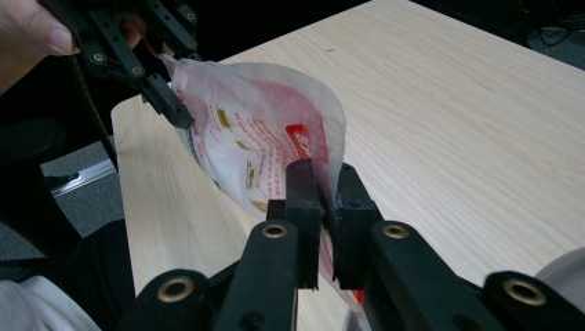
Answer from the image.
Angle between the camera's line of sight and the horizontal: 49°
